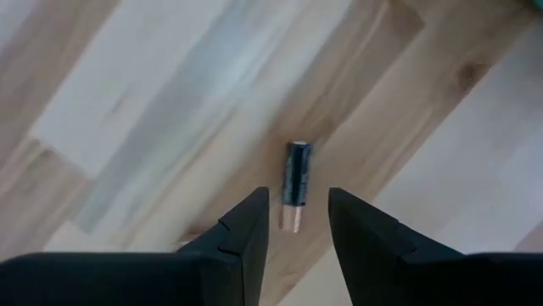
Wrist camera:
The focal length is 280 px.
In real life, the dark copper-ended battery is about 0.052m long.
Measured from the camera, the dark copper-ended battery is 0.150m away.
In reality, the dark copper-ended battery is 0.013m wide.
